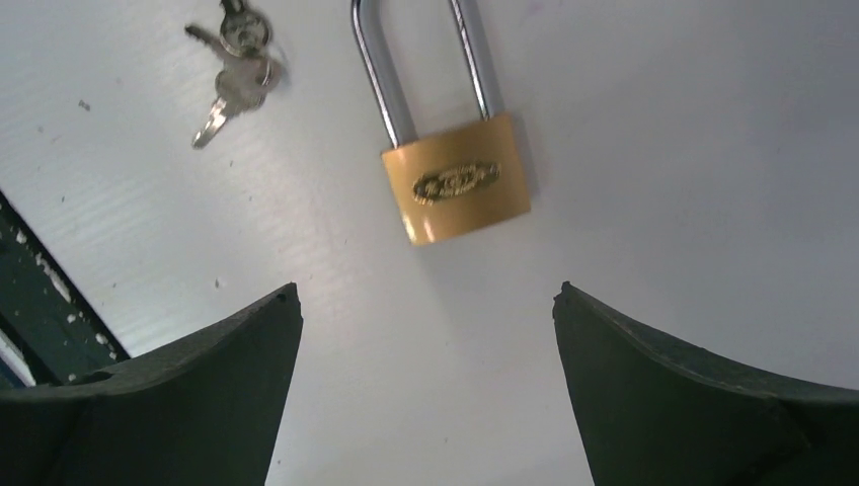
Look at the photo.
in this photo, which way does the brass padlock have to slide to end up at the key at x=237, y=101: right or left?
Left.
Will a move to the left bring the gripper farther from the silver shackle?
No.
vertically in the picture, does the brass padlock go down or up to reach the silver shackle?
Up.
